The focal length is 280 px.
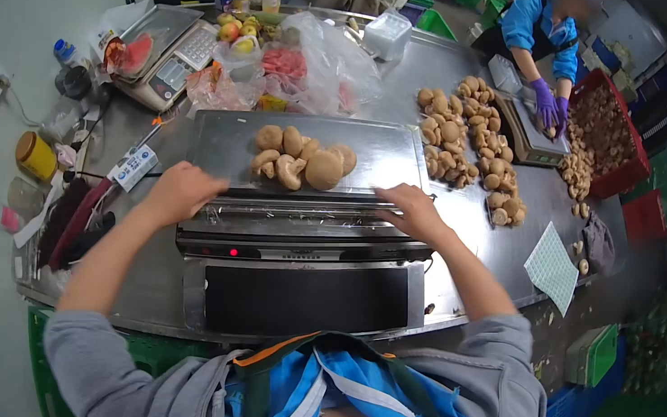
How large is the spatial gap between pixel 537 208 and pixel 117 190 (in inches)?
55.61

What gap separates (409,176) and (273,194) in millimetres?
272

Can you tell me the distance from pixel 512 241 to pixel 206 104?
39.80 inches

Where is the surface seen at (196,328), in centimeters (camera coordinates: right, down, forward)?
(-26.1, 23.0, 44.8)

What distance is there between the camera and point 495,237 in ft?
2.496

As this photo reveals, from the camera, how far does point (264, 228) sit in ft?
1.505

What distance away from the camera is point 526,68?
0.799m

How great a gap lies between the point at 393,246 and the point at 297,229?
0.189 m

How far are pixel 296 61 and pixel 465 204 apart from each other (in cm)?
67.9

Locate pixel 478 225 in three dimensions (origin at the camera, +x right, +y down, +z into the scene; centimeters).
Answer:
(43.6, 5.4, 75.7)

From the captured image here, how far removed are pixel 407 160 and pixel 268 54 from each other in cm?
55.8

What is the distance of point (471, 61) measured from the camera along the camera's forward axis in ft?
3.506

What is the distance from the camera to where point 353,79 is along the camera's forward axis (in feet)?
2.319

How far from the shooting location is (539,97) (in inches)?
31.90

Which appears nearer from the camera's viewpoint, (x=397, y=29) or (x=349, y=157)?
(x=349, y=157)

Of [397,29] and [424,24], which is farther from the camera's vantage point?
[424,24]

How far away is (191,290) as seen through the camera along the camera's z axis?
1.461 ft

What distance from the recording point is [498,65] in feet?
3.292

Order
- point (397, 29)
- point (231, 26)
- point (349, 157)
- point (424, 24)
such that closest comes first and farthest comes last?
point (349, 157) → point (231, 26) → point (397, 29) → point (424, 24)

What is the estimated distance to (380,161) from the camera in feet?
1.791

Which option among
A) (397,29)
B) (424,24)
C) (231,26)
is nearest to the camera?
(231,26)

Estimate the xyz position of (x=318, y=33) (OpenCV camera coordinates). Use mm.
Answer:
(-47, -528, 721)
